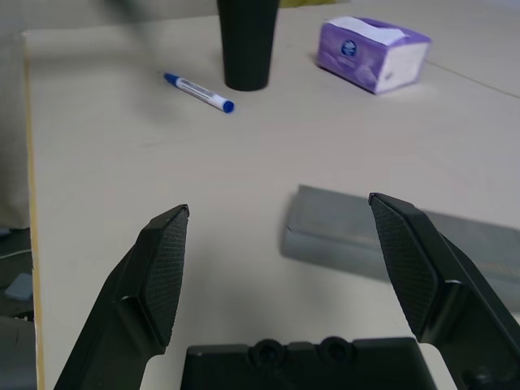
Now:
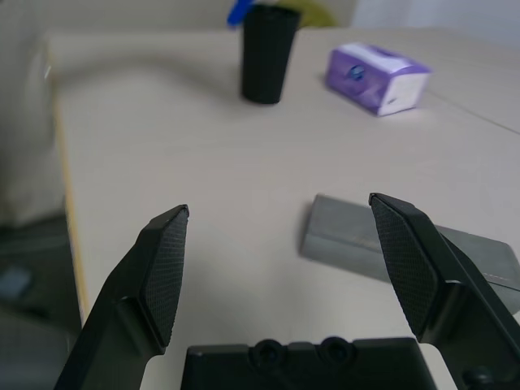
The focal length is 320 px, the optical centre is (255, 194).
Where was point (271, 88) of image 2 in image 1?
[257, 73]
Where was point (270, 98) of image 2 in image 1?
[256, 83]
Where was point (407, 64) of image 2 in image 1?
[402, 35]
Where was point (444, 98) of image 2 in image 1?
[448, 70]
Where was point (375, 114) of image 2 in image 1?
[372, 93]
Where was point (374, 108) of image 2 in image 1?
[371, 86]
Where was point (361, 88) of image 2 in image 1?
[354, 64]
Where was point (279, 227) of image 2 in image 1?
[261, 224]
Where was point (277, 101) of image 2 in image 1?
[264, 85]
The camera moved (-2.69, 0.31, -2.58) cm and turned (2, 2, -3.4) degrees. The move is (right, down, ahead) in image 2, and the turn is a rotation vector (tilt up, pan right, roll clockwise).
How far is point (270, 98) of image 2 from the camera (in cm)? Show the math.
Match in image 1: (256, 83)
Lens distortion: small
Corrected for the turn = (256, 83) rotated by (-2, -2, 3.4) degrees = (251, 95)
Shift in x = 251 - 270 = -19 px
Pixels from centre = 251 - 255 = -4 px
Depth = (focal length × move right - pixels from centre × move ahead) / shift = (320 × (-2.69) - (-4) × (-2.58)) / (-19) = (-860.8 - 10.32) / (-19) = -871.12 / (-19) = 45.8 cm
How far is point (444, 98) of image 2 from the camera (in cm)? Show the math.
Match in image 1: (448, 70)
Lens distortion: small
Corrected for the turn = (448, 70) rotated by (-2, -2, 3.4) degrees = (437, 96)
Shift in x = 437 - 444 = -7 px, too small to triangulate
Depth ≈ 55.3 cm
